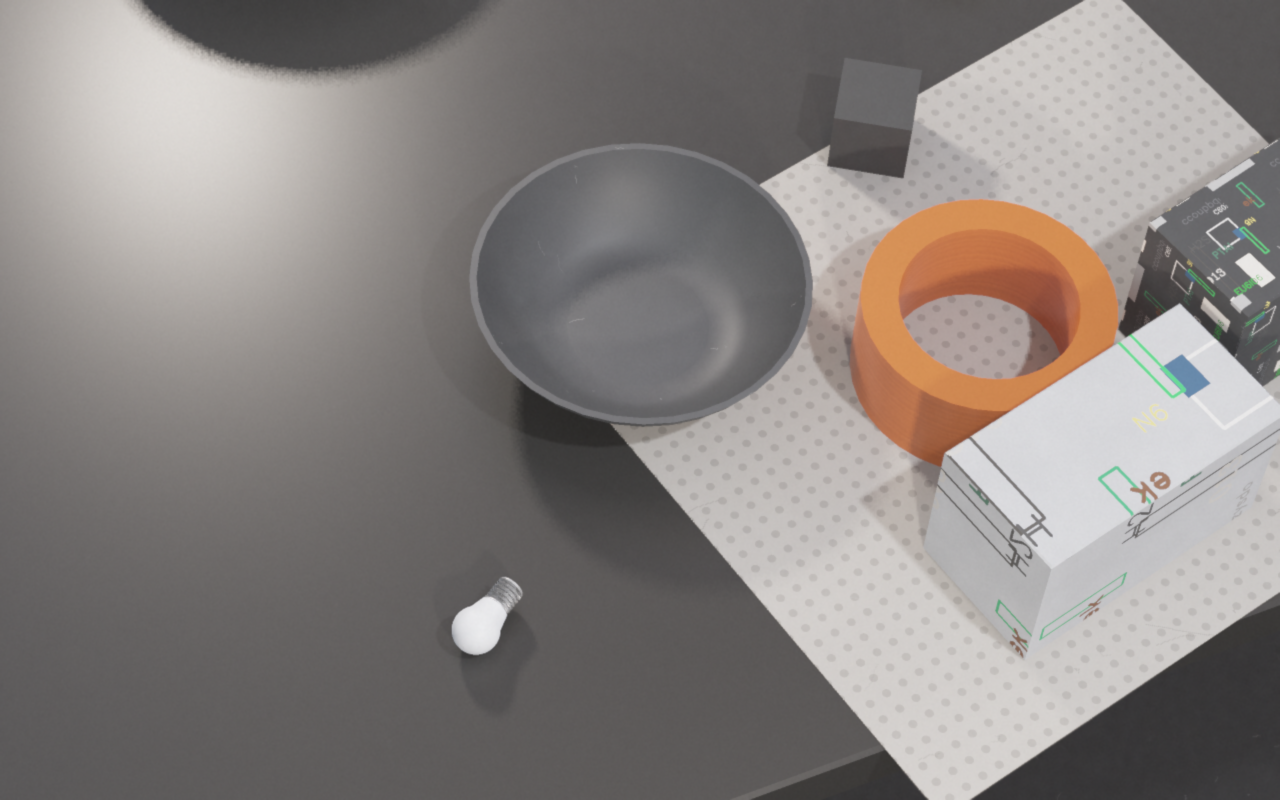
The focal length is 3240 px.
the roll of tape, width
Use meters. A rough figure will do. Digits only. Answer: 0.1
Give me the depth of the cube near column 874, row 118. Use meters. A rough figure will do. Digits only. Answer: 1.4
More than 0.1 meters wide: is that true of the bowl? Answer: yes
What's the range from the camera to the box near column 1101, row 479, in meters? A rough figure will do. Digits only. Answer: 1.3
